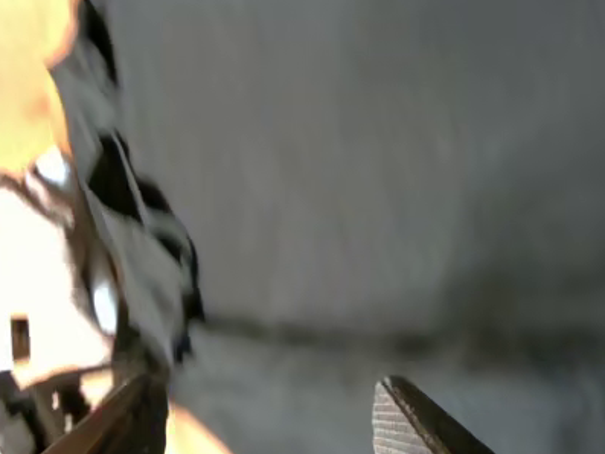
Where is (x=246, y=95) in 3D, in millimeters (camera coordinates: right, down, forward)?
(-23, -53, 197)

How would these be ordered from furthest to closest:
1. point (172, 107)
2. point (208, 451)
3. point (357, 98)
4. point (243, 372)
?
1. point (208, 451)
2. point (243, 372)
3. point (172, 107)
4. point (357, 98)

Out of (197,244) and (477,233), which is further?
(197,244)

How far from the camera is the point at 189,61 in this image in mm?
232

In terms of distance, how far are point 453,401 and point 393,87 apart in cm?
9.1

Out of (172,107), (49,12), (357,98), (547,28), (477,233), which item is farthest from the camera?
(49,12)

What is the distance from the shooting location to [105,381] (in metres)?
0.43

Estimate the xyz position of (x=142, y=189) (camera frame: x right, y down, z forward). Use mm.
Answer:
(-114, -27, 345)

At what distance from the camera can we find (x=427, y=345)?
15.0 centimetres

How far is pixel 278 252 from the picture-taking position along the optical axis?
0.21 metres

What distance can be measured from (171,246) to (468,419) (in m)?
0.23

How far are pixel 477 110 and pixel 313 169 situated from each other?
0.229 ft

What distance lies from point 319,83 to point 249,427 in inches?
9.27

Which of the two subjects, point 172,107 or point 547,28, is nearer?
point 547,28

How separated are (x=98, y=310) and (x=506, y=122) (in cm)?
56.8

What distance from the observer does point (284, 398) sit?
252 mm

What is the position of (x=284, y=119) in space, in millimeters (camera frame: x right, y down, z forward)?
(-7, -39, 179)

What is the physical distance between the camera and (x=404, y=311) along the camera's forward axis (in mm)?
154

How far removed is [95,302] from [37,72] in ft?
1.05

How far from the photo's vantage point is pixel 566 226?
4.10 inches

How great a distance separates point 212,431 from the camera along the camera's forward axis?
38.9 cm

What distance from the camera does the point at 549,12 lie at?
0.10 meters

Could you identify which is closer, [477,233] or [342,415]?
[477,233]
